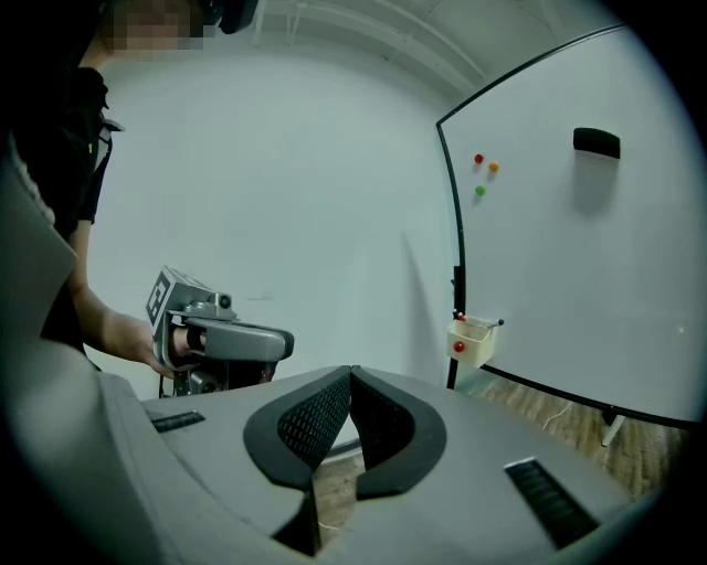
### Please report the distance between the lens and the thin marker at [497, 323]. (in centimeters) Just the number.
33.9

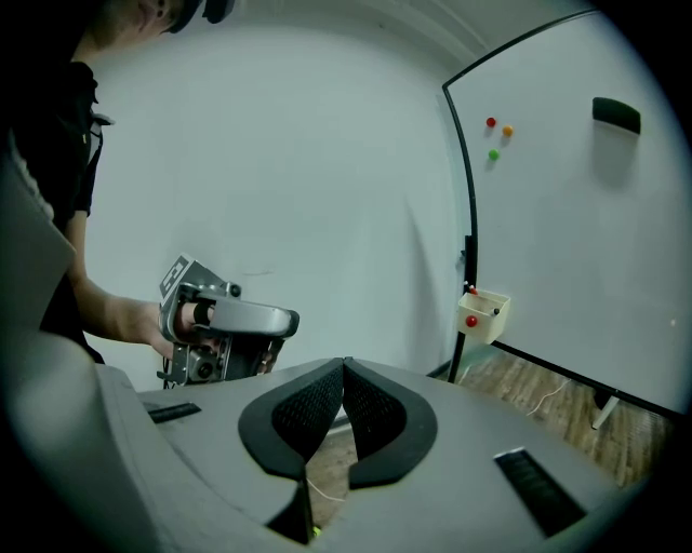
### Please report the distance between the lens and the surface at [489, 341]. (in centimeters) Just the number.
32.1

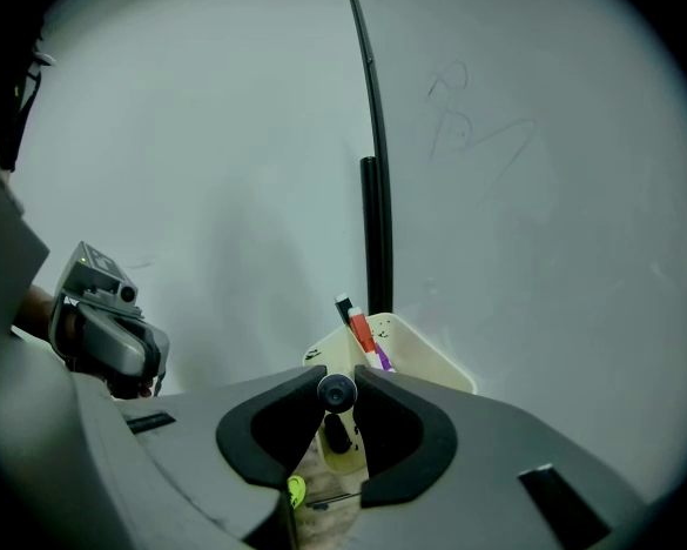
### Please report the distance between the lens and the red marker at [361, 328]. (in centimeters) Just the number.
15.6

